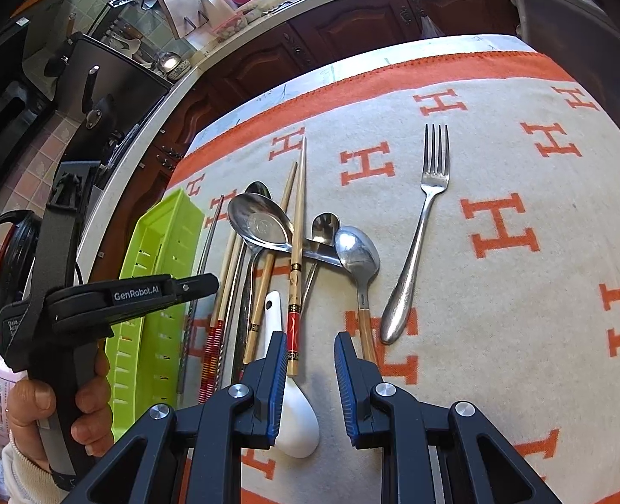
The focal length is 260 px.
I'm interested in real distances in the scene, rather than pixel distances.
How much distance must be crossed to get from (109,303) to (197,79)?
2.953 ft

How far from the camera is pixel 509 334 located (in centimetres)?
10.8

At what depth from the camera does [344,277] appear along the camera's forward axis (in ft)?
0.58

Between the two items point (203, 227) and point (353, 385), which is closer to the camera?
point (353, 385)

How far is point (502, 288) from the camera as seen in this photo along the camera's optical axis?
12.1cm

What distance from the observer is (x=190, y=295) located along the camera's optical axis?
193 millimetres

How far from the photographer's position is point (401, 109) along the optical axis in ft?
0.74

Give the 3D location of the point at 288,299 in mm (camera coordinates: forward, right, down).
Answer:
(191, -16, 35)

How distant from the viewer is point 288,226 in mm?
215

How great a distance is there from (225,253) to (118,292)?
143 millimetres

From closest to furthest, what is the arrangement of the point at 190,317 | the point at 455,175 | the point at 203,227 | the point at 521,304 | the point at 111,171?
the point at 521,304, the point at 455,175, the point at 190,317, the point at 203,227, the point at 111,171

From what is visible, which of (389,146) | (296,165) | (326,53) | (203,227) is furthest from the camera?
(326,53)

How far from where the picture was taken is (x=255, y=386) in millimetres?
80

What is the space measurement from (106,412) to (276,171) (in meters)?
0.27

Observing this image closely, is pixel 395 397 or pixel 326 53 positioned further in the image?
pixel 326 53

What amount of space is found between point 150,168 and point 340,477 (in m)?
0.69

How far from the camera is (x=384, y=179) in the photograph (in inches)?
7.76

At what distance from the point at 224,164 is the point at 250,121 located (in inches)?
3.66

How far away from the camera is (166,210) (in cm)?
30.9

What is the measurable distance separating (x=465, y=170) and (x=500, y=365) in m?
0.14

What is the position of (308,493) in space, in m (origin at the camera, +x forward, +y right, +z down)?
(0.115, -0.001, 0.152)

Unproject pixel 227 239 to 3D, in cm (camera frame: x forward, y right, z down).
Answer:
(26.1, -8.4, -1.3)

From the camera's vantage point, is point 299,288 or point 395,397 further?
point 299,288
